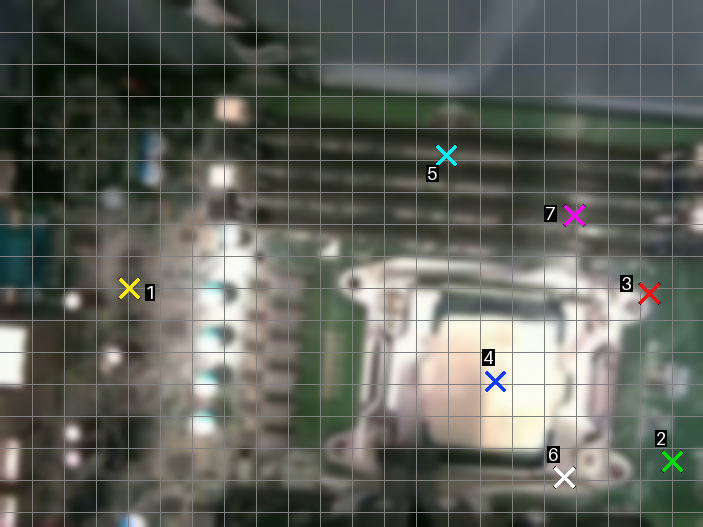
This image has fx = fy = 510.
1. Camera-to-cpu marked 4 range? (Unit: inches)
6.4 inches
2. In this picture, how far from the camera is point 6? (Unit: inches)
6.5 inches
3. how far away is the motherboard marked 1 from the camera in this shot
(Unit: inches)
6.9 inches
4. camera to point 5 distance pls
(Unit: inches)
6.6 inches
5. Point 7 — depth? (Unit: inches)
6.6 inches
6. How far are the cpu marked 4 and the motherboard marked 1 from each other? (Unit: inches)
4.9 inches
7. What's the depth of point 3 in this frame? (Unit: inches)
6.6 inches
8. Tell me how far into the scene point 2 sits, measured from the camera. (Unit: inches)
6.7 inches
